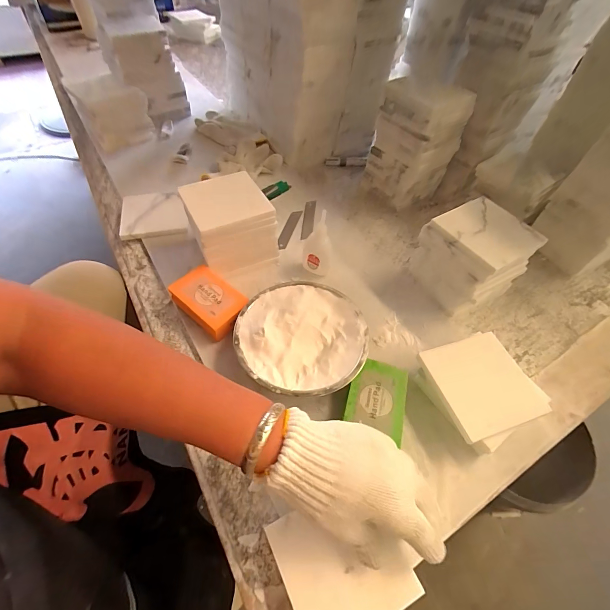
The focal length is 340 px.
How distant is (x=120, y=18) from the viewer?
2.299 feet

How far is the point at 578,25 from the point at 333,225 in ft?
1.672

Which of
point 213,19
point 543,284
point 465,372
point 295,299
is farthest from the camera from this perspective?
point 213,19

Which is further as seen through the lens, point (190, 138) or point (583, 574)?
point (583, 574)

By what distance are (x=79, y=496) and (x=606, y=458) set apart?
1.575 m

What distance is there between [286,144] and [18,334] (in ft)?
2.010

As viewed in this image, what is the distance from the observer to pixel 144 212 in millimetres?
549

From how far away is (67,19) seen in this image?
998 mm

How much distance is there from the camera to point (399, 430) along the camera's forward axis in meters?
0.332

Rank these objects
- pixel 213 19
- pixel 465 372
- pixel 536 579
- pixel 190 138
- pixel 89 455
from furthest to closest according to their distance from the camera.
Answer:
pixel 213 19, pixel 536 579, pixel 190 138, pixel 89 455, pixel 465 372

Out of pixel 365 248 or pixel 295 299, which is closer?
pixel 295 299

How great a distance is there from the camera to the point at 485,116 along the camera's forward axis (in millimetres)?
529

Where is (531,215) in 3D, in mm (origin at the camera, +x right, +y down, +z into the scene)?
(373, -147, 555)

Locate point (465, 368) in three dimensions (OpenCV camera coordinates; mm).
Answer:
(175, 69, 368)

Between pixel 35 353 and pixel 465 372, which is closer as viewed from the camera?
pixel 35 353

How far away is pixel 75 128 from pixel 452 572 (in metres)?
1.498

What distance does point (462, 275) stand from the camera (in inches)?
16.76

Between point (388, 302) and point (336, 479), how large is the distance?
0.288m

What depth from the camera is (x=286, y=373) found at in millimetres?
363

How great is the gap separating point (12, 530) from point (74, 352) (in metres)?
0.228

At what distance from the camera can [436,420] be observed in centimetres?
37.5

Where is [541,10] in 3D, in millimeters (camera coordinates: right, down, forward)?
(298, -370, 425)

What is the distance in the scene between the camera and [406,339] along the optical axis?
433mm
